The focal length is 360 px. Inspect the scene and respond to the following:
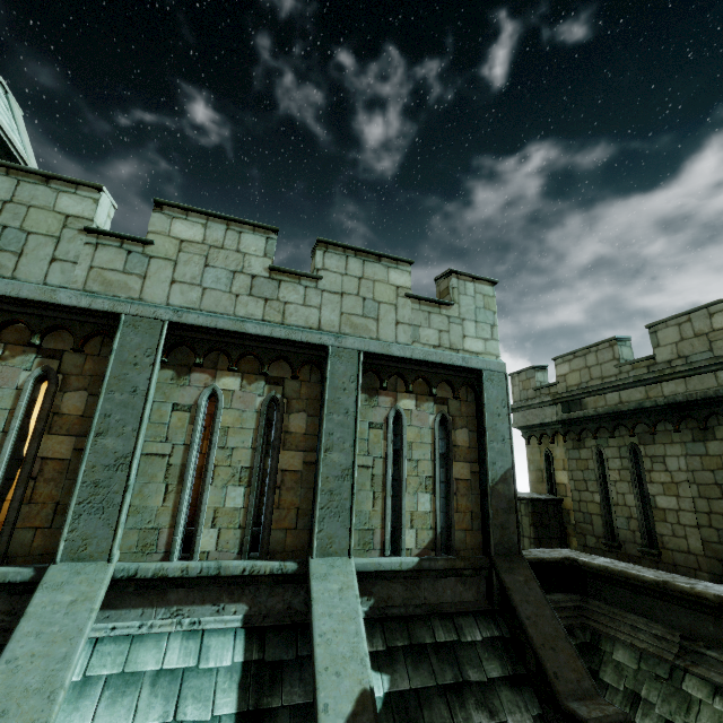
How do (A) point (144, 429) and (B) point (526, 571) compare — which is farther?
(B) point (526, 571)

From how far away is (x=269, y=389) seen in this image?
609 cm

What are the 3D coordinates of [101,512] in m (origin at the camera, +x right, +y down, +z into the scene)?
(-3.40, 1.97, 4.72)

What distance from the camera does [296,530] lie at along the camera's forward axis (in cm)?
564

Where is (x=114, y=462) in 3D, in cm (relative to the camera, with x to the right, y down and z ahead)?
(-336, 138, 492)

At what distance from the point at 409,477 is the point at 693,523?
22.2 ft

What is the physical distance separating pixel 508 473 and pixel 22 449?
7.74m

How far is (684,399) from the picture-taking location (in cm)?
823

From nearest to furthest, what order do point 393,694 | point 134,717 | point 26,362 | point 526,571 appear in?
point 134,717 → point 393,694 → point 26,362 → point 526,571

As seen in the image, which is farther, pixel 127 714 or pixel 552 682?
pixel 552 682

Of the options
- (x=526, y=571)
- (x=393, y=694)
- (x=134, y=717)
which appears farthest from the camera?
(x=526, y=571)

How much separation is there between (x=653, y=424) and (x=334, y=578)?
8.62 meters

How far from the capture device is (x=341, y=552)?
217 inches

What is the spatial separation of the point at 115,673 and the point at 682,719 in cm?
698

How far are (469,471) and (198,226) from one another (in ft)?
21.7

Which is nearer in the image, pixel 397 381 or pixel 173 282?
pixel 173 282

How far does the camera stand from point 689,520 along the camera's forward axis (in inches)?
316

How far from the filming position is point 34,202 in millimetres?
5520

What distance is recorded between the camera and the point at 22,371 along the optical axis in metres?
5.07

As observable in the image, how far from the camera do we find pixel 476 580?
630 centimetres

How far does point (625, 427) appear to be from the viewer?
962 cm

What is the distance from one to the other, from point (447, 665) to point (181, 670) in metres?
3.59

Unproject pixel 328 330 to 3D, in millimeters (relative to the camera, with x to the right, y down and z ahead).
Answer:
(-600, -559, 6504)
